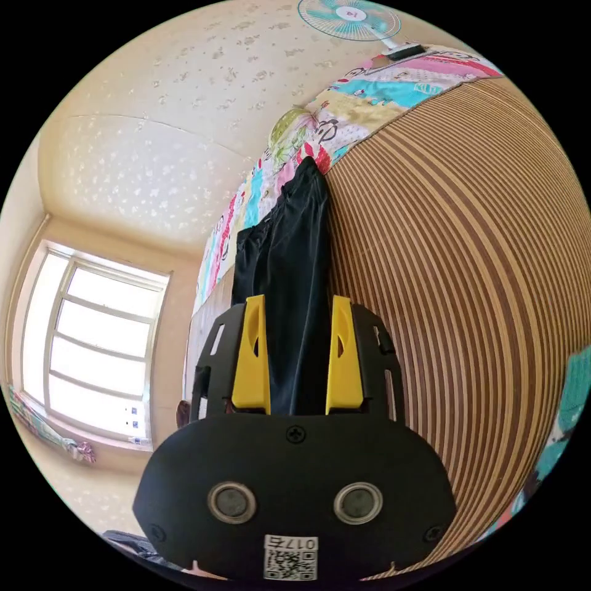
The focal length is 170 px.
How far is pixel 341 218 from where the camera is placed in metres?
0.23

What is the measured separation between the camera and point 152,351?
46.82 inches

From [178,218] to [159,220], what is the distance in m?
0.20

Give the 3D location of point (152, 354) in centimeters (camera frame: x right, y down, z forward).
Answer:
(-128.0, 46.5, 117.5)

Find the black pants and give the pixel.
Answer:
(289, 258)

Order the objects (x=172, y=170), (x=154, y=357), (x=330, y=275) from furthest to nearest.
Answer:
1. (x=154, y=357)
2. (x=172, y=170)
3. (x=330, y=275)

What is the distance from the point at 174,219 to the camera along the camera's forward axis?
115.8cm

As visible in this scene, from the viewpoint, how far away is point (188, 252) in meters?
1.58

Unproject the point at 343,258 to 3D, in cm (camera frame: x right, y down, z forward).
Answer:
(6.2, -5.7, 21.3)

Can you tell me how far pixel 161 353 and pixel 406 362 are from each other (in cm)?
176.4

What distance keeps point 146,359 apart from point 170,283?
78.6 cm

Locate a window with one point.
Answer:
[92,351]

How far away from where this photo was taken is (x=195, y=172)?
821 mm

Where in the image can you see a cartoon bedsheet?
(345, 104)

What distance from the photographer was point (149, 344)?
4.173ft

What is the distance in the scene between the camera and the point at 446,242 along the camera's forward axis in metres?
0.12

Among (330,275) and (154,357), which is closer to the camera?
(330,275)

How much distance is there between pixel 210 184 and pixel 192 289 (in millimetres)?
1035

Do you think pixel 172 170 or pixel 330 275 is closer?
pixel 330 275

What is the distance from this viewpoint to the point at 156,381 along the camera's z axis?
3.688 feet
